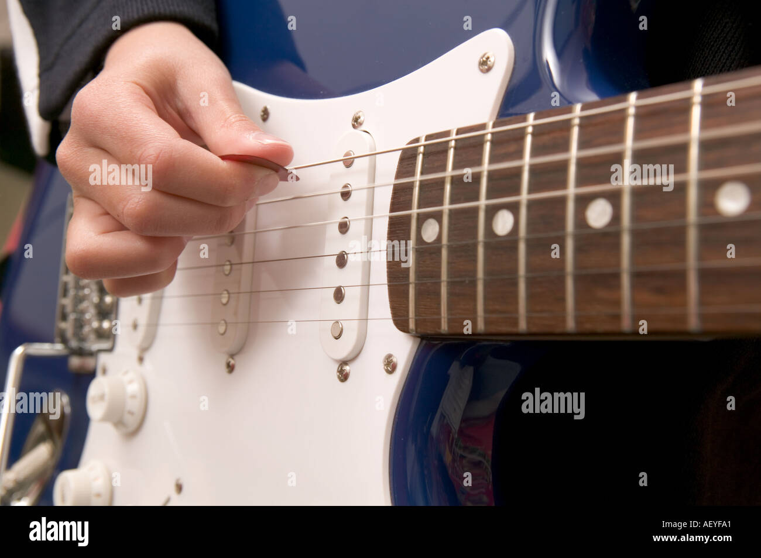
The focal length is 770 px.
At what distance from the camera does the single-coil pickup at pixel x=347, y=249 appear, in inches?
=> approximately 8.2 inches
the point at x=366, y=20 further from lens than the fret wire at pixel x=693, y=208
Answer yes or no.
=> yes
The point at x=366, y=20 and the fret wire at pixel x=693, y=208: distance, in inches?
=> approximately 4.6 inches
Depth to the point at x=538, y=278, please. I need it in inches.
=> approximately 6.3 inches
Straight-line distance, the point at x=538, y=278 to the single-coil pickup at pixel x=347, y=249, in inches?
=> approximately 2.5 inches
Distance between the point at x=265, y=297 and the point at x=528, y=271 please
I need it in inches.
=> approximately 3.8 inches
